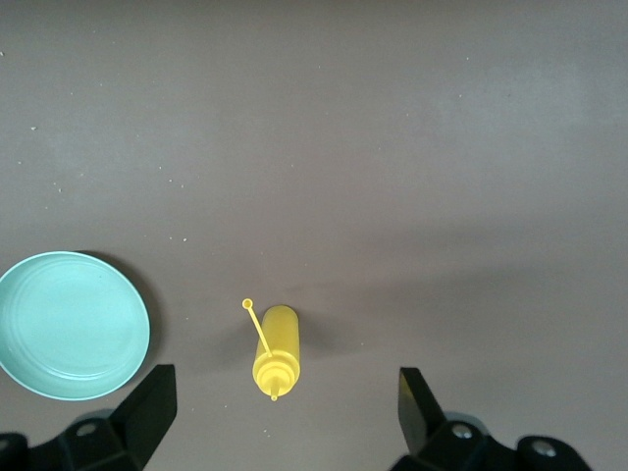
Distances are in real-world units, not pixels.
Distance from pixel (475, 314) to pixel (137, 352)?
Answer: 0.460 meters
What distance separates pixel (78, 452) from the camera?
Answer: 0.095 meters
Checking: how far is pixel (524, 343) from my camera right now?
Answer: 0.541 meters
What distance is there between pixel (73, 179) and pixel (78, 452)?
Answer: 0.467 meters
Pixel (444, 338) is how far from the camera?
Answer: 0.532 meters
